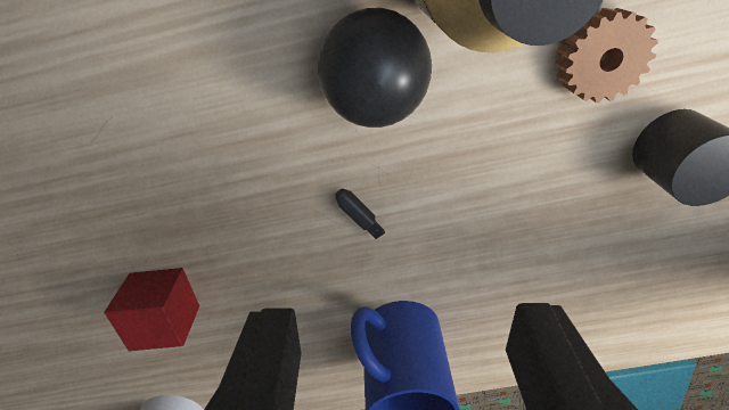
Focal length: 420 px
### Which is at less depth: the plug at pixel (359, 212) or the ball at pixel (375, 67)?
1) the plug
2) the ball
2

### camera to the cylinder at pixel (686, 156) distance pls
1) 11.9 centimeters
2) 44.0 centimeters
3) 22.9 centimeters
3

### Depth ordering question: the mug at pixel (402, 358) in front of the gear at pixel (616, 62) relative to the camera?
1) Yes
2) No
2

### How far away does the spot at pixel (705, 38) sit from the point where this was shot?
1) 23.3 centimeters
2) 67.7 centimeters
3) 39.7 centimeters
1

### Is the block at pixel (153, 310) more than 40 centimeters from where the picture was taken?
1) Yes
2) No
2

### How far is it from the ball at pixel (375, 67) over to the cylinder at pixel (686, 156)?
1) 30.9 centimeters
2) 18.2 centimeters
2

